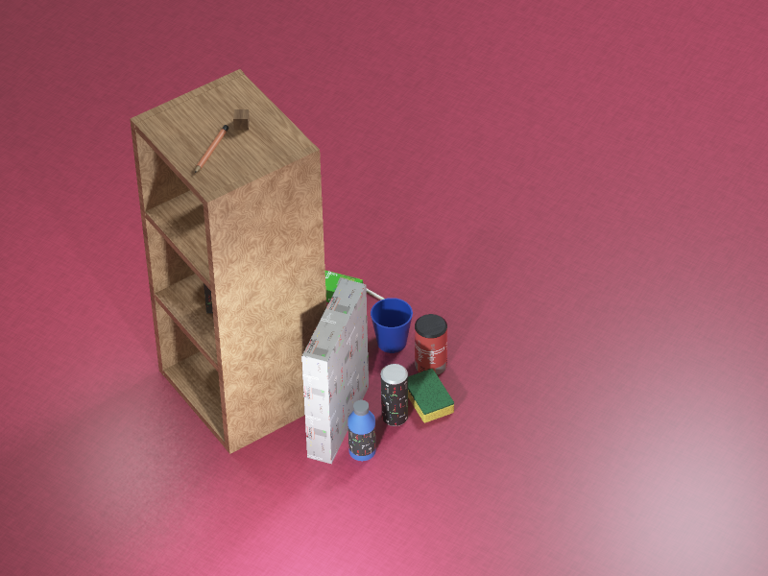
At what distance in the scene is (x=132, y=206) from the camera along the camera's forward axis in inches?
214.82

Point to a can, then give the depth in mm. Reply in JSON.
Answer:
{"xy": [395, 395], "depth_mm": 4939}

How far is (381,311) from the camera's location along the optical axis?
5.145 meters

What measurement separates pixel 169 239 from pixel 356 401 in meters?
0.493

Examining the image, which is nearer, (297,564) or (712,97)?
(297,564)

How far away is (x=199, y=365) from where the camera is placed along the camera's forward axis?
5109 mm

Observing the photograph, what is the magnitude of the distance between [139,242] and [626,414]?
1.123m

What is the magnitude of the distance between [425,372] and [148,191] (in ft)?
2.334

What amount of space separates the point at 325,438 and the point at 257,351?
22.6 centimetres

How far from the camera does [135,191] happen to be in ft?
18.011

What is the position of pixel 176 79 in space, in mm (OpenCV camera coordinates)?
(-475, -477, 5745)

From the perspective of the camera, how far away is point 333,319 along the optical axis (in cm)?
480.7

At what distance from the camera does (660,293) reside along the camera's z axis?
5.256 m

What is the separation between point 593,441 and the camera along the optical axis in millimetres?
4978

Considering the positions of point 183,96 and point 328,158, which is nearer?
point 183,96

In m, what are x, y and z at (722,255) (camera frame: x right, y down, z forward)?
(0.717, -0.068, 5.330)

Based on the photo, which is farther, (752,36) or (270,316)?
(752,36)

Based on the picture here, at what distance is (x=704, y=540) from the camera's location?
189.04 inches

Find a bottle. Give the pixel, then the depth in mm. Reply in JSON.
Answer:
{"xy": [361, 432], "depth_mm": 4888}
